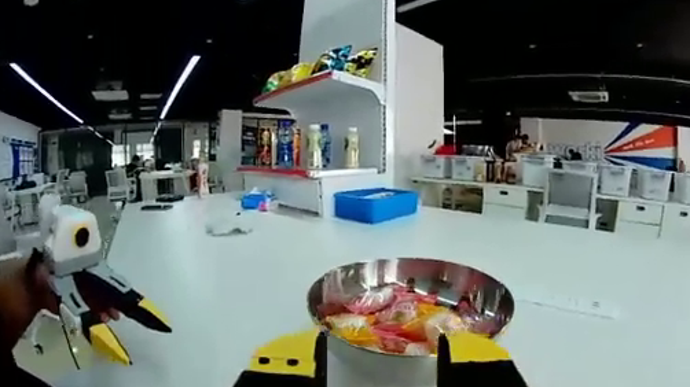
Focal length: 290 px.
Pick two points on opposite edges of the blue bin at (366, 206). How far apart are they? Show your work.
Real size ~ 31.1 cm
Edge pixels: (334, 205), (417, 205)
Apparent size = 417 - 334 = 83 px
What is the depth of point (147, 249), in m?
0.570
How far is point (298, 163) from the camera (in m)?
1.204
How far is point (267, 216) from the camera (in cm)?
103.6
